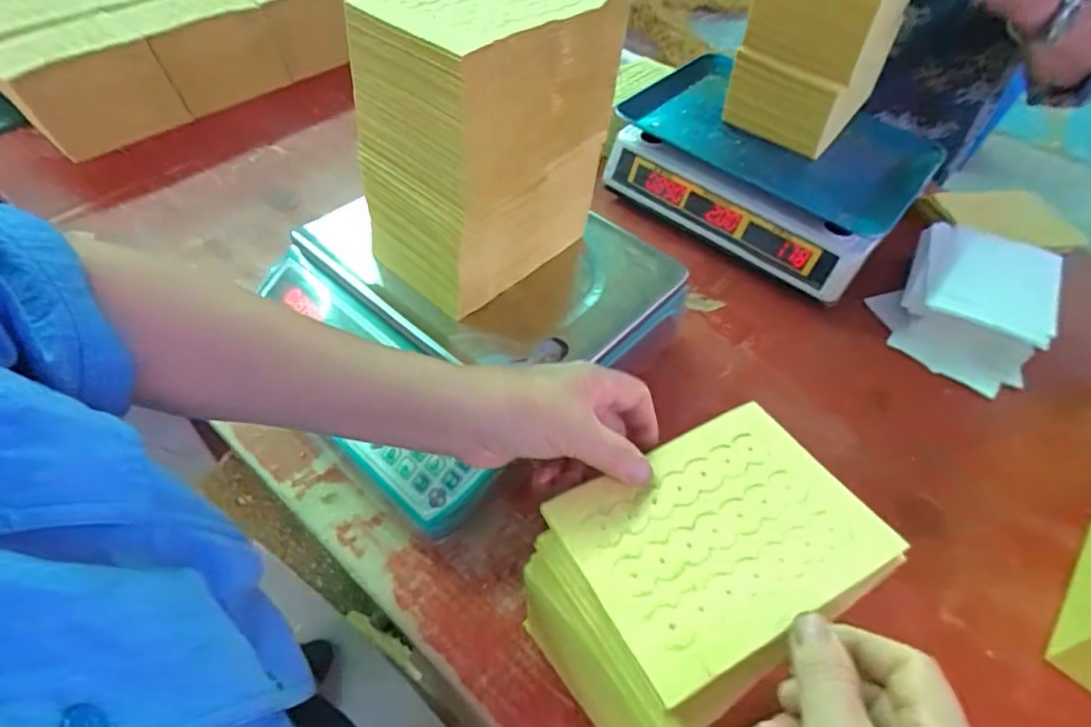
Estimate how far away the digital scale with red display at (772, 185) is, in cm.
74.5
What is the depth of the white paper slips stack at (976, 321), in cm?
66.2
